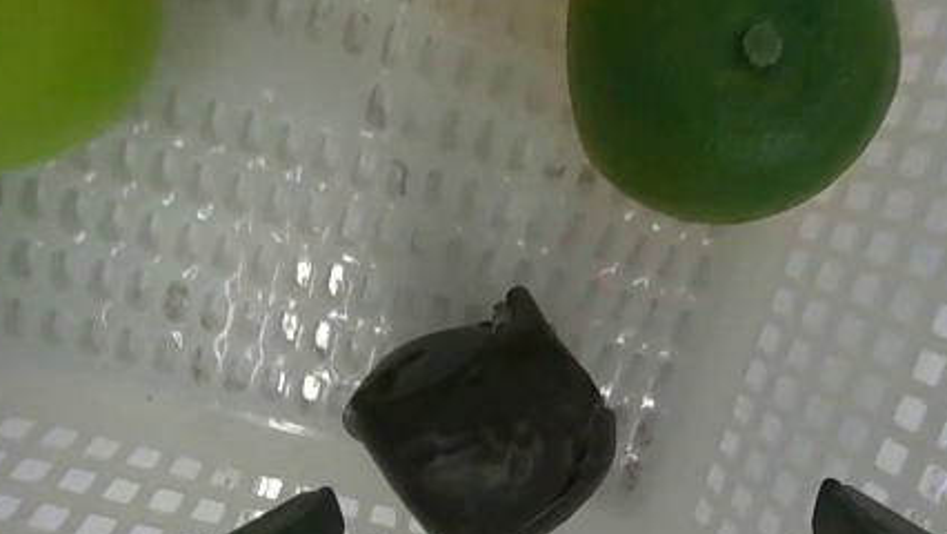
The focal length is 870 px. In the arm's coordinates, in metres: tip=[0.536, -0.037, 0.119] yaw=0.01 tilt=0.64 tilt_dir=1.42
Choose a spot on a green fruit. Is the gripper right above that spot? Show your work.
Green fruit: at (732, 30)
Spot straight below the gripper: (552, 421)
Offset right in the picture: about 0.037 m
Offset up in the picture: about 0.081 m
Picture right, in the arm's axes = (cos(yaw), sin(yaw)) = (cos(0.01), sin(0.01)) = (1.000, 0.010)
Picture up, in the arm's axes = (-sin(yaw), cos(yaw)) = (-0.010, 1.000)
Move = offset right * picture right + offset up * picture up = 0.037 * (1.000, 0.010) + 0.081 * (-0.010, 1.000) = (0.036, 0.081) m
New position = tip + move = (0.536, -0.037) + (0.036, 0.081) = (0.572, 0.044) m
Distance to move = sqrt(0.036^2 + 0.081^2) = 0.089 m
Lined up (within 0.02 m)? 0.089 >= 0.02, so no
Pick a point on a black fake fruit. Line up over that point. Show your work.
Black fake fruit: at (485, 426)
Spot straight below the gripper: (552, 421)
Offset right in the picture: about -0.015 m
Offset up in the picture: about 0.000 m
Picture right, in the arm's axes = (cos(yaw), sin(yaw)) = (cos(0.01), sin(0.01)) = (1.000, 0.010)
Picture up, in the arm's axes = (-sin(yaw), cos(yaw)) = (-0.010, 1.000)
Move = offset right * picture right + offset up * picture up = -0.015 * (1.000, 0.010) + 0.000 * (-0.010, 1.000) = (-0.015, 0.000) m
New position = tip + move = (0.536, -0.037) + (-0.015, 0.000) = (0.521, -0.037) m
Distance to move = sqrt((-0.015)^2 + 0.000^2) = 0.015 m
Lined up before the move (within 0.02 m)? 0.015 < 0.02, so yes
